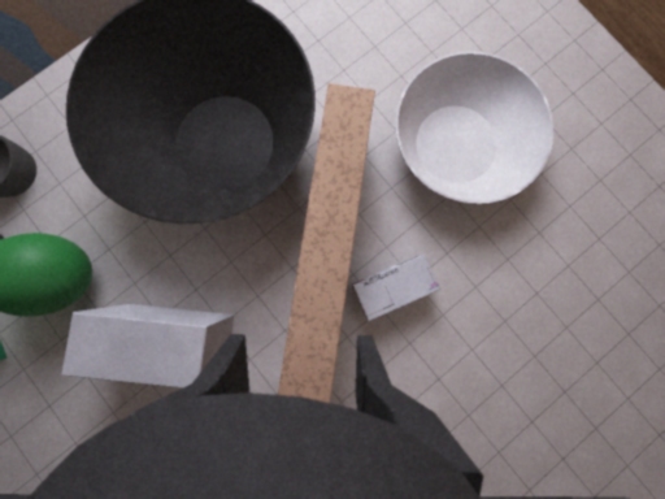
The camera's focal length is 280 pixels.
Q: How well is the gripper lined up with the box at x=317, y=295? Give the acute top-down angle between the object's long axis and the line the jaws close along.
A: 82°
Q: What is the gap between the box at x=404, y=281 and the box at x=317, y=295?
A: 0.008 m
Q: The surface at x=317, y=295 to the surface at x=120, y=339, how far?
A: 0.144 m
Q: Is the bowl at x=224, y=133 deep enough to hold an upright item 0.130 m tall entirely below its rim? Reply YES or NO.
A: NO
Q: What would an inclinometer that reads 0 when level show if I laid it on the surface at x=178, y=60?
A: 53°
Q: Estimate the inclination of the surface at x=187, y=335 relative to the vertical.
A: 90°
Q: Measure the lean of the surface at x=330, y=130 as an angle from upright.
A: 90°
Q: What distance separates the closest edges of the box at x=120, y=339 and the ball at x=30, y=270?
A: 0.025 m
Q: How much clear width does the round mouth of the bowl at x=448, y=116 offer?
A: 0.130 m
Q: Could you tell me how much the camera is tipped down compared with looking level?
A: 85°
